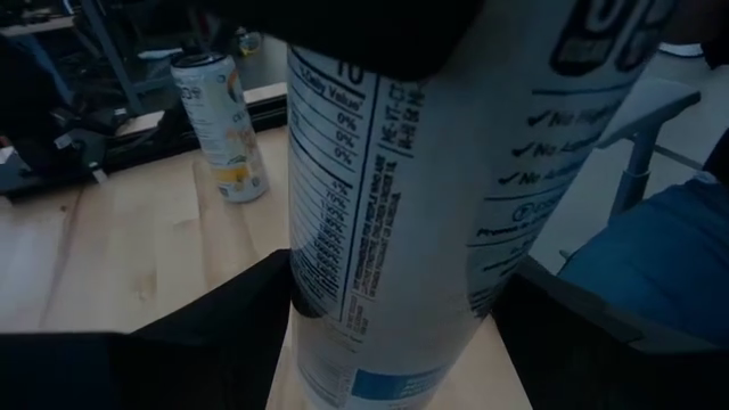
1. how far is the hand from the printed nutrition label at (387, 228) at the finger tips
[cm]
About 5.2 cm.
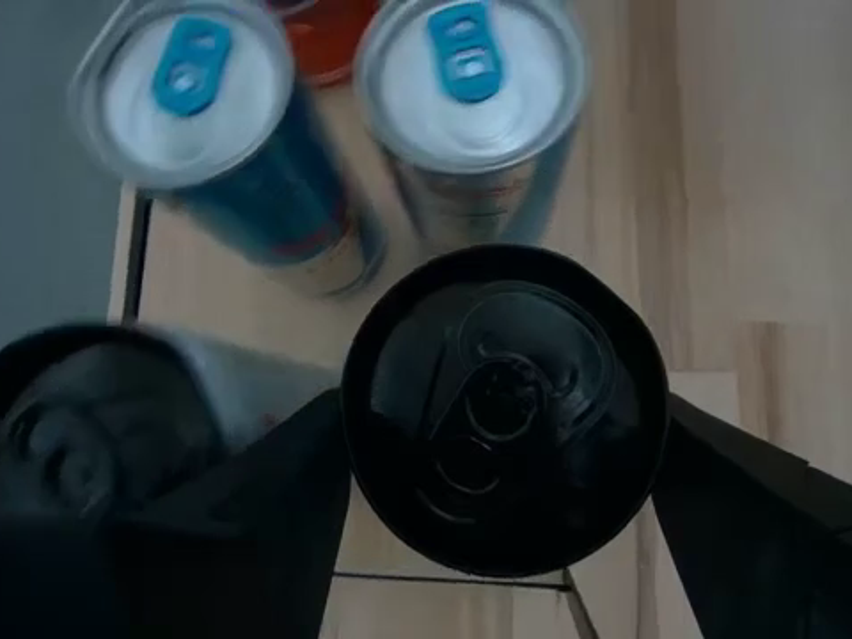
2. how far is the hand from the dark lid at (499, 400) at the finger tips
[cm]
About 2.0 cm.
